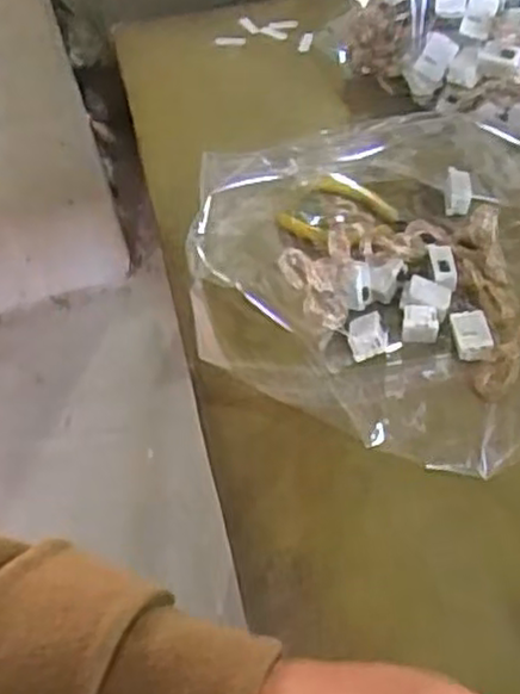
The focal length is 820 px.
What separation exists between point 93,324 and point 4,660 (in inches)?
43.76

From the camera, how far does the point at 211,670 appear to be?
263mm

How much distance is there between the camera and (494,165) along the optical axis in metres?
0.515

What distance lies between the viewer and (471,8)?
0.491 metres

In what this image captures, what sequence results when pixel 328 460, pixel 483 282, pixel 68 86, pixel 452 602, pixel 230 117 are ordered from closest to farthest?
pixel 452 602 < pixel 328 460 < pixel 483 282 < pixel 230 117 < pixel 68 86

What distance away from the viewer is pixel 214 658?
0.268 meters

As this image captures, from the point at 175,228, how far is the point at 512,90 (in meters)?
0.227

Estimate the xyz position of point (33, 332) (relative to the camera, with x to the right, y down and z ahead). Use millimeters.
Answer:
(-357, -25, 1356)

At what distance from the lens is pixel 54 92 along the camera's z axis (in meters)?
1.106

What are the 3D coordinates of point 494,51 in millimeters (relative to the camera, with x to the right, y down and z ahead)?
(143, -180, 483)

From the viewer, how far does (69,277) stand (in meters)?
1.373

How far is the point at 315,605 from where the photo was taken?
37.4 cm

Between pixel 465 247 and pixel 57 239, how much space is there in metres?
0.942

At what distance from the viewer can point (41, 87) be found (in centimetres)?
109.7

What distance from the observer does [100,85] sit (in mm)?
1459

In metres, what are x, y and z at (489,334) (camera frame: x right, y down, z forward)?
(0.123, -0.007, 0.427)

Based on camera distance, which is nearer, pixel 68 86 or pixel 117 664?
pixel 117 664

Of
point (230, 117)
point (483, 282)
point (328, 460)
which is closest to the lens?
point (328, 460)

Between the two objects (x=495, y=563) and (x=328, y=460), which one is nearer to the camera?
(x=495, y=563)

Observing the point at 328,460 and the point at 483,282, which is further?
the point at 483,282

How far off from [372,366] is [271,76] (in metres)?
0.281

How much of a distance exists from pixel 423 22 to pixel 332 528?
324 mm

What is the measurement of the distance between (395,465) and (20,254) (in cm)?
103.4
